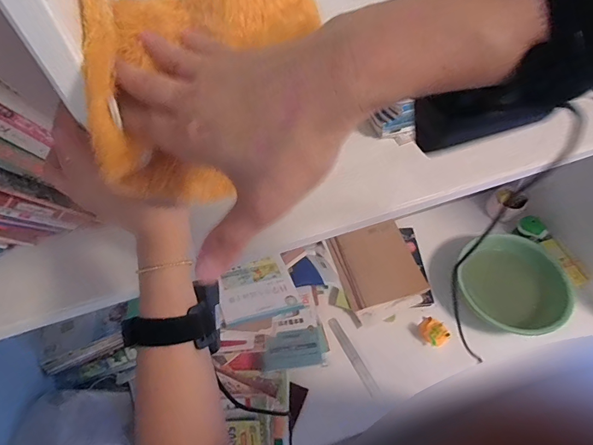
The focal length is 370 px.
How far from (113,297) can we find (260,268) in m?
0.46

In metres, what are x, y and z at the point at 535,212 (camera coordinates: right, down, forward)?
(0.680, -0.028, 1.076)

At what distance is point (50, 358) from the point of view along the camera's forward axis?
79.2 cm

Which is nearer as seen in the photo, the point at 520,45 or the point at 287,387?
the point at 520,45

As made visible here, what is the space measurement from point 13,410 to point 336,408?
69.4 centimetres

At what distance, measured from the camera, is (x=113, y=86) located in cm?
21.3

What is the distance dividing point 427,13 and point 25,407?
0.93 m

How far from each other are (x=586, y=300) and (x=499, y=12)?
120.6 cm

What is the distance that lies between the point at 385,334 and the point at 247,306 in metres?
0.41

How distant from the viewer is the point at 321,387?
0.94 meters

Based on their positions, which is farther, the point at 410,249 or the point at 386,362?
the point at 410,249

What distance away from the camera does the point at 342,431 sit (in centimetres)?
90.8

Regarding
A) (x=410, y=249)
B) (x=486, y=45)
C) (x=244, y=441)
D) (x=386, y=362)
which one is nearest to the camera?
(x=486, y=45)

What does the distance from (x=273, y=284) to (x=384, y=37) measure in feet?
2.45

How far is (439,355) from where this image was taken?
96.9cm

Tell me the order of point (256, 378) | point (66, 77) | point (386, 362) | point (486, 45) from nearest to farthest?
point (486, 45) → point (66, 77) → point (256, 378) → point (386, 362)

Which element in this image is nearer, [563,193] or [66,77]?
[66,77]

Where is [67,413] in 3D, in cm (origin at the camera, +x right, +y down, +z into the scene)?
(-44.1, 36.7, 69.1)

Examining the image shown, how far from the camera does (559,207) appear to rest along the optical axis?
3.309 ft

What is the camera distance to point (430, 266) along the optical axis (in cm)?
108.6

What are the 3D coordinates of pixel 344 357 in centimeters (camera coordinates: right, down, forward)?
(12.5, 36.1, 98.3)

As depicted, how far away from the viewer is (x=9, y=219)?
415 millimetres

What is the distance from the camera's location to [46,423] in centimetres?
66.0
